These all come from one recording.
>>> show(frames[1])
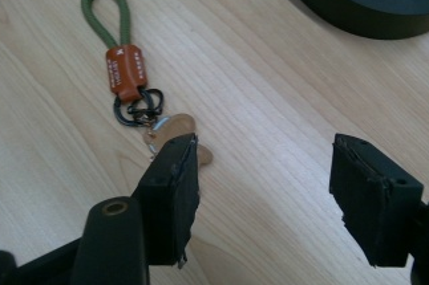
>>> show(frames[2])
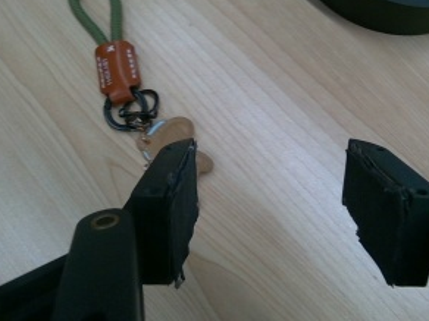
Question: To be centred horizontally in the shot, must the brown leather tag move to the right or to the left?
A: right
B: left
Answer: A

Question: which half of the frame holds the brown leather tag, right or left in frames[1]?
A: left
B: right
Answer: A

